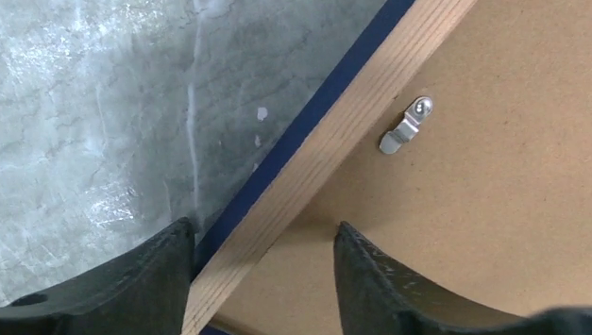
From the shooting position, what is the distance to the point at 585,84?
0.15m

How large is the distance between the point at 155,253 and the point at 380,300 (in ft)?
0.19

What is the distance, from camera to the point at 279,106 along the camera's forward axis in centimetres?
13.9

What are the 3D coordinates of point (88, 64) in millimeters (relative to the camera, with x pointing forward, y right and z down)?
(121, -63, -31)

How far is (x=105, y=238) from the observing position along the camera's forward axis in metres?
0.15

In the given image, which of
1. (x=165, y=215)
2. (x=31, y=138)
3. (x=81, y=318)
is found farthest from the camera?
(x=165, y=215)

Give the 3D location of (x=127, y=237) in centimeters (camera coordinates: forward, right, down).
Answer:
(14.7, -6.2, 2.6)

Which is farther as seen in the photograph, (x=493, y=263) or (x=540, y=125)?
(x=493, y=263)

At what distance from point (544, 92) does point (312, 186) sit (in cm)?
9.3

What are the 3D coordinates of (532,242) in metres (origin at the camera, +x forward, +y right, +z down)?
(0.182, 0.104, 0.034)

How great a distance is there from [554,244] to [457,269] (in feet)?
0.15

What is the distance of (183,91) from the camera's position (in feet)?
0.43

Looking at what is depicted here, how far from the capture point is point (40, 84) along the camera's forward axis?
0.12 meters

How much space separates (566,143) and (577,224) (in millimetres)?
43

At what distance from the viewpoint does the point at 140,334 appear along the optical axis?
8.5 cm

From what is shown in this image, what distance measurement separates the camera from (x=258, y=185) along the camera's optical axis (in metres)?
0.14

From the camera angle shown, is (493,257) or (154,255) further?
(493,257)

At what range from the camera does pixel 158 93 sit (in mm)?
129

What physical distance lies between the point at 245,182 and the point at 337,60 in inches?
2.08

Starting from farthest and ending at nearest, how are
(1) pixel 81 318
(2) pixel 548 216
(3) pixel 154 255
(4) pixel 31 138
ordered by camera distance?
(2) pixel 548 216
(4) pixel 31 138
(3) pixel 154 255
(1) pixel 81 318

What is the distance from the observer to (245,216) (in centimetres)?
13.2

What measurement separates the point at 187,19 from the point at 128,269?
74mm

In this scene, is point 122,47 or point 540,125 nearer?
point 122,47
